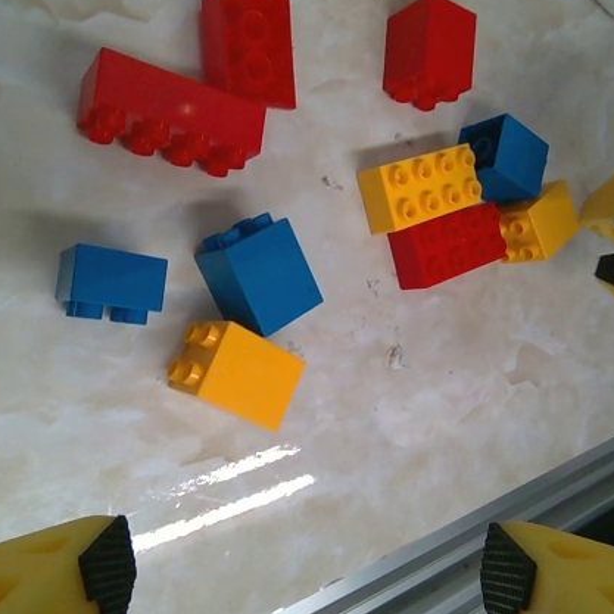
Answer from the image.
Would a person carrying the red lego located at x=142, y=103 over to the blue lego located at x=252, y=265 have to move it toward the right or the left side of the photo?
right
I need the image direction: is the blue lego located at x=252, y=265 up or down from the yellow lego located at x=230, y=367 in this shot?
up
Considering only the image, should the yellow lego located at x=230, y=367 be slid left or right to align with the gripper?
right
